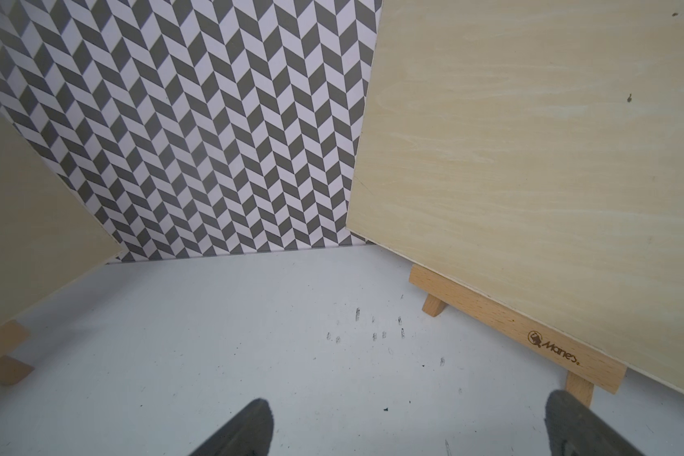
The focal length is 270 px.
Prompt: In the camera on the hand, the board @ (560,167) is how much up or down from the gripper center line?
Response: Up 0.049 metres.

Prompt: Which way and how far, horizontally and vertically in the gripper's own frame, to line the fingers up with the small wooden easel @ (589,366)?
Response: Right 0.149 metres / down 0.075 metres.

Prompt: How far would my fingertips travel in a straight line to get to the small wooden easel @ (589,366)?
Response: About 0.188 metres.

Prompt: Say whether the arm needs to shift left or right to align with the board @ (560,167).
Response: Right.

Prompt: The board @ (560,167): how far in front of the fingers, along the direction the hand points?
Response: About 0.152 metres.

